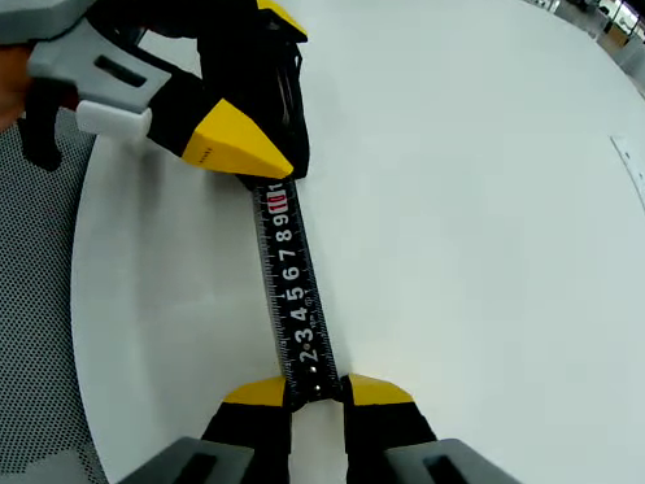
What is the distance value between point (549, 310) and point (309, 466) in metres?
0.168

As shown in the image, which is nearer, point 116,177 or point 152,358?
point 152,358

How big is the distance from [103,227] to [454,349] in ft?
0.809

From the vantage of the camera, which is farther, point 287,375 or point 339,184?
point 339,184

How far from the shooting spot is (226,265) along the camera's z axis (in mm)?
144

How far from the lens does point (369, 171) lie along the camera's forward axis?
0.159 meters

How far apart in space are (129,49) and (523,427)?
28.0cm

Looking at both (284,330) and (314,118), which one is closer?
(284,330)

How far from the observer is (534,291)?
5.11 inches

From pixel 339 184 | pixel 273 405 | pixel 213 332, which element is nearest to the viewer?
pixel 273 405

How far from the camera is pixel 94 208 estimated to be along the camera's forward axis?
16.5cm

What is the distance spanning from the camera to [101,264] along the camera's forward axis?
0.149m

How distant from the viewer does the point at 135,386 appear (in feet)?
0.402

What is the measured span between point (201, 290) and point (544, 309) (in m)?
0.206

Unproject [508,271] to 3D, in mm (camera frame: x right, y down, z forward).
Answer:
(110, 17, 135)

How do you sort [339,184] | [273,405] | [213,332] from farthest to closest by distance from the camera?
[339,184]
[213,332]
[273,405]

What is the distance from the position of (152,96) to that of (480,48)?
0.316 m

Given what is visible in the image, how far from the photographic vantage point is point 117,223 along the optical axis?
15.8cm

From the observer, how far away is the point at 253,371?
0.126 metres

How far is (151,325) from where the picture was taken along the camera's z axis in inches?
5.31

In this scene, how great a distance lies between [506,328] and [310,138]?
16.7 cm

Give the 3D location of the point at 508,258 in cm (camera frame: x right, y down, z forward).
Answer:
(11.1, 1.0, 13.7)

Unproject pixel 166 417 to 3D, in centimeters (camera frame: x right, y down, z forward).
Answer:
(-9.1, 10.2, 11.7)
